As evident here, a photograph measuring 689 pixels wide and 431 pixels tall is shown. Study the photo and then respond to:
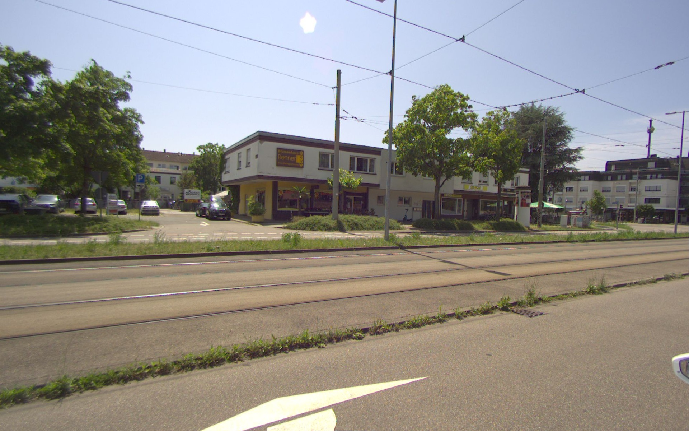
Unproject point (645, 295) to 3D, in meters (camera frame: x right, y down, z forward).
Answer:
(5.74, 1.44, 6.80)

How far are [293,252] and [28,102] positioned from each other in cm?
1483

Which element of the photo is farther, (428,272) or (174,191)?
(174,191)

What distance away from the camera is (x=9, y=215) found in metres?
15.3

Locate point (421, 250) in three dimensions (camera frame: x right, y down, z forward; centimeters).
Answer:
(252, 107, 1204)

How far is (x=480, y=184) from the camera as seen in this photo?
42058 mm

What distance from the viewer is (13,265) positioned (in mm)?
7204

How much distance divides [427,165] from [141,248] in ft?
74.5

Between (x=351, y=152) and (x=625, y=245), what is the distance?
853 inches

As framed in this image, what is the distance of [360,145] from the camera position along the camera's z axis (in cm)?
3305

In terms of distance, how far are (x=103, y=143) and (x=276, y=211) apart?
13.3m

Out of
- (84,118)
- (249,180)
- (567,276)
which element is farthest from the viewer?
(249,180)

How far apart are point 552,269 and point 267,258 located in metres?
7.42

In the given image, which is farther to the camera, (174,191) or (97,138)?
(174,191)

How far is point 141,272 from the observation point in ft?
22.6

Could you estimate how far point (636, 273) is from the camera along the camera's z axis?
29.2 ft

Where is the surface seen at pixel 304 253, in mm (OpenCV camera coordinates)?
(-1242, 993, 10315)

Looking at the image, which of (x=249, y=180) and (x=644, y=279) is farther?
(x=249, y=180)

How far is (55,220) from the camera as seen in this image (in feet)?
50.1

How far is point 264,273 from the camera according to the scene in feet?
24.3

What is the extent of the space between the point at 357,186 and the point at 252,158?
1118 cm

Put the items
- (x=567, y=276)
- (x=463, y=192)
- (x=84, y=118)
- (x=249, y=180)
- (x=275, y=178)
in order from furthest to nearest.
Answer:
(x=463, y=192) > (x=249, y=180) > (x=275, y=178) > (x=84, y=118) > (x=567, y=276)

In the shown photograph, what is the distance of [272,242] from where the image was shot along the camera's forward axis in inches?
444
